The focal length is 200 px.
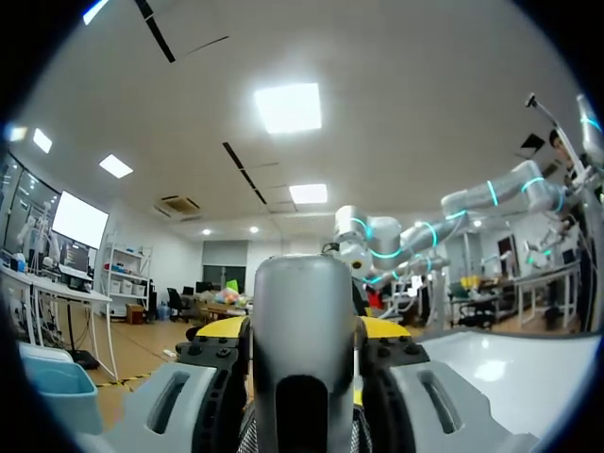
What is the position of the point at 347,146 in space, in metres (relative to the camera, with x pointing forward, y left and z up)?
(2.309, -0.515, 1.091)

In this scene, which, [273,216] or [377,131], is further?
[273,216]

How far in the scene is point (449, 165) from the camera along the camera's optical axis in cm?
239.9

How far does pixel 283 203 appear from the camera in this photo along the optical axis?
3754 mm

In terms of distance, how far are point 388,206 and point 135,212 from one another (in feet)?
18.585

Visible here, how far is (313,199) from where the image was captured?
3565mm

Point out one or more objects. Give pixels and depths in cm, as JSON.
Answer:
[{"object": "probe", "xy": [304, 340], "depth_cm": 7.7}]

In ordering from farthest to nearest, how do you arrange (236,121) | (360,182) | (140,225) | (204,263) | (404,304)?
(204,263) → (404,304) → (140,225) → (360,182) → (236,121)

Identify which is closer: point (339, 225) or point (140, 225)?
point (339, 225)

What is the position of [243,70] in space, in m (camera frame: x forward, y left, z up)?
(1.252, 0.551, 1.434)

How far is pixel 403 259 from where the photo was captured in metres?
0.590

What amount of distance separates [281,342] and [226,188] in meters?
3.423

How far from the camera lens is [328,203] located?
3775 millimetres

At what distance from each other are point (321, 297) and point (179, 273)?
5.899m

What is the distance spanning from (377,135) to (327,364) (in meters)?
2.498

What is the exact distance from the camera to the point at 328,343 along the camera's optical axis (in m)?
0.078

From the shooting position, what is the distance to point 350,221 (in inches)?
22.24

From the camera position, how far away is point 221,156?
92.68 inches
